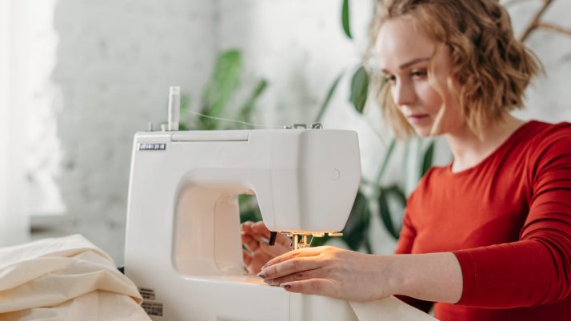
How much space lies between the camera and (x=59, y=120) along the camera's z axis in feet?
10.7

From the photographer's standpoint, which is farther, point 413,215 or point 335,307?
point 413,215

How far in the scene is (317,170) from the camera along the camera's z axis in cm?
134

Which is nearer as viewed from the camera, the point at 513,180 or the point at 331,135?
the point at 331,135

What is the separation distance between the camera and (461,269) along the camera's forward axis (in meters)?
1.33

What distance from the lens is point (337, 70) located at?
3.28 meters

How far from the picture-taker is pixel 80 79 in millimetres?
3309

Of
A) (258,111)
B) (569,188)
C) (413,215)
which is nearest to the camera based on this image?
(569,188)

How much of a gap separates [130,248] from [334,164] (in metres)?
0.49

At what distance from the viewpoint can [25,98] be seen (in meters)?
3.07

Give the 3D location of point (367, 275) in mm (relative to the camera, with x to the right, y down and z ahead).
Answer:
(130, 184, 1298)

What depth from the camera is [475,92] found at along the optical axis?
1804 millimetres

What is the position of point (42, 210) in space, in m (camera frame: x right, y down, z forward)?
(-0.97, 0.20, 3.24)

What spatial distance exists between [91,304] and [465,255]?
63 cm

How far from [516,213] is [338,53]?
1.69 metres

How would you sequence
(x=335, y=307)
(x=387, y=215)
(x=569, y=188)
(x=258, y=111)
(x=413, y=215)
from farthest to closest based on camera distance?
1. (x=258, y=111)
2. (x=387, y=215)
3. (x=413, y=215)
4. (x=569, y=188)
5. (x=335, y=307)

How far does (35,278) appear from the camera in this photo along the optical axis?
4.51ft

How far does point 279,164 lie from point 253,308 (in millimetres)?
248

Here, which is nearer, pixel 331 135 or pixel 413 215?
pixel 331 135

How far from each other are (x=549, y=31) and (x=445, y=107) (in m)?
0.90

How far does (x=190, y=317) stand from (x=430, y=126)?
74 centimetres

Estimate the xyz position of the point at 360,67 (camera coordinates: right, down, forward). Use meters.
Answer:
(0.26, -0.32, 2.81)

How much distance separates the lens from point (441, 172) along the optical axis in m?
2.00
